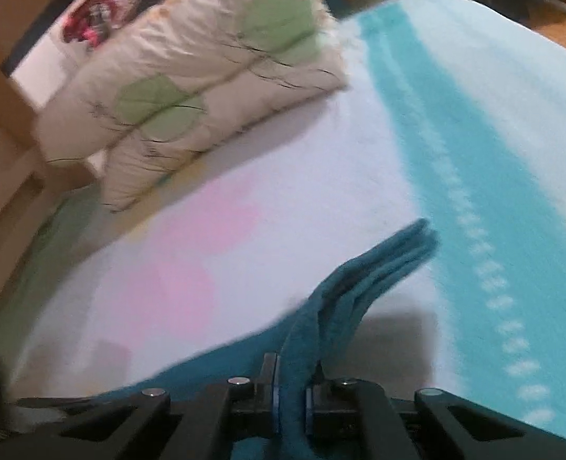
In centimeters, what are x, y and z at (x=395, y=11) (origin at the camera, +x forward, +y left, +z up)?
(75.7, -24.3, 49.7)

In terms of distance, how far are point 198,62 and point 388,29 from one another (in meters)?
0.383

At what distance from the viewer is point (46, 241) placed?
3.554 ft

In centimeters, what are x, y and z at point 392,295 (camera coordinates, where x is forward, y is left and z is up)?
(27.7, -8.0, -4.7)

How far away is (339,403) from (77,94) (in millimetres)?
722

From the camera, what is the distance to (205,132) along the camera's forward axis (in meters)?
0.669

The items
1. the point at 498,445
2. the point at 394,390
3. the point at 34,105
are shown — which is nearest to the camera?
the point at 498,445

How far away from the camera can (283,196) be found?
0.459m

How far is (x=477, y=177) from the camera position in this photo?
0.308 meters

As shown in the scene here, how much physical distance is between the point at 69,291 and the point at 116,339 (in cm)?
30.3

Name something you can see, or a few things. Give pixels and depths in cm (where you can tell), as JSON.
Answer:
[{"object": "folded quilt", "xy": [204, 72], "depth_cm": 59.0}, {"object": "pants", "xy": [356, 287]}]

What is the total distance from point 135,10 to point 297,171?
4.058 feet

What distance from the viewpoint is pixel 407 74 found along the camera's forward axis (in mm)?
512

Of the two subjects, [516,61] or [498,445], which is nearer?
[498,445]

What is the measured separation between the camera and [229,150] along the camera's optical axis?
66.5 centimetres

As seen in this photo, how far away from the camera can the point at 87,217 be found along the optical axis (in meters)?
0.979

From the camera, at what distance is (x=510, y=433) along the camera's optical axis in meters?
0.063

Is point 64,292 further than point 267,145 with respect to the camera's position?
Yes
